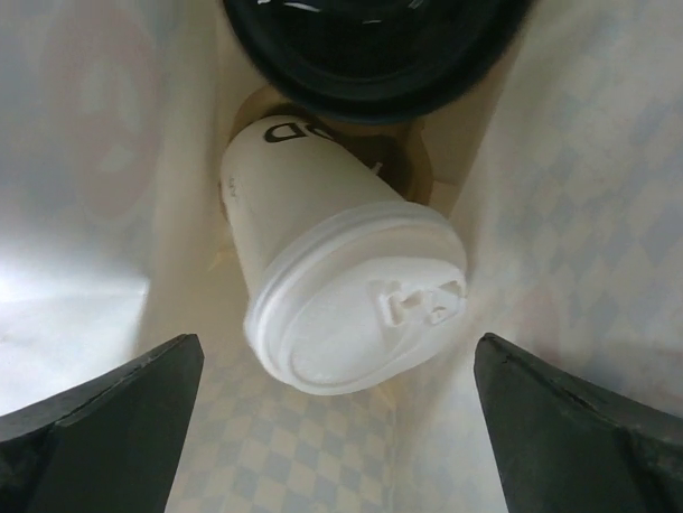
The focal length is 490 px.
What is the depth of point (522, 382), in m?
0.108
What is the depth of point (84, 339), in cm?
14.8
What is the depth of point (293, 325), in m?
0.160
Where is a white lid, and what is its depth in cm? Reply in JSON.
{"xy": [358, 305], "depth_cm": 16.4}
